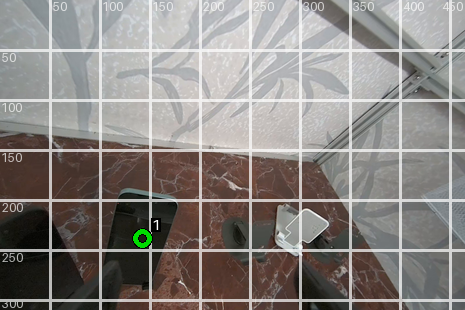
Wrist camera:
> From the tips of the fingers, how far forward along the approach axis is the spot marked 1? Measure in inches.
It's 4.8 in.
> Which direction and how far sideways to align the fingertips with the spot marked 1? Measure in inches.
Something like 3.2 in left.
